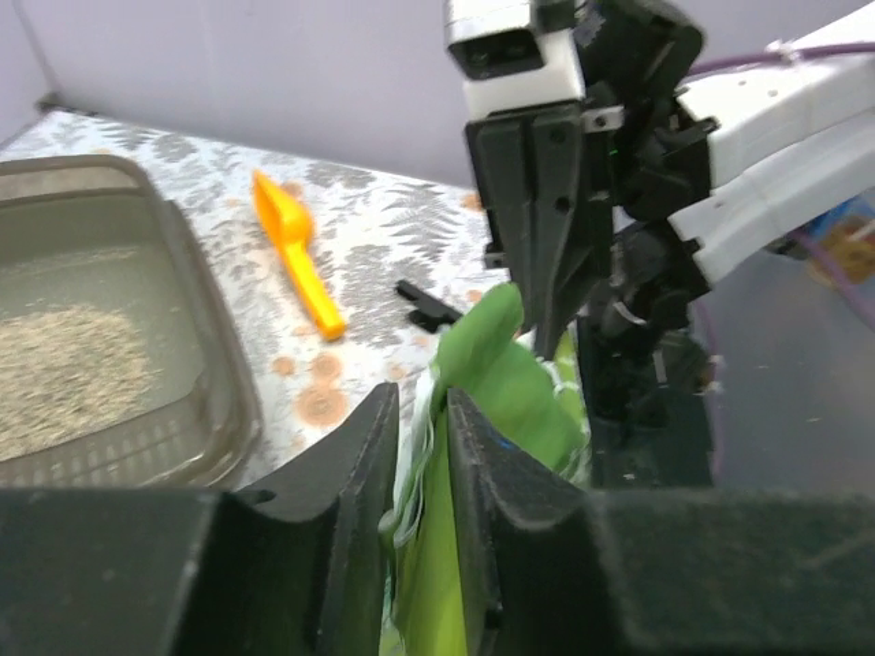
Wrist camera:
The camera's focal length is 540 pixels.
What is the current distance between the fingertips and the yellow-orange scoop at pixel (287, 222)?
Around 443 mm to the yellow-orange scoop at pixel (287, 222).
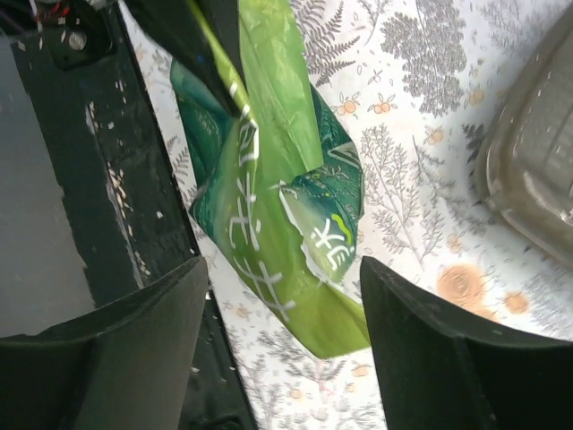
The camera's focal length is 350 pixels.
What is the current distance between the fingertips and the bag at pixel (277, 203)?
Around 60 mm to the bag at pixel (277, 203).
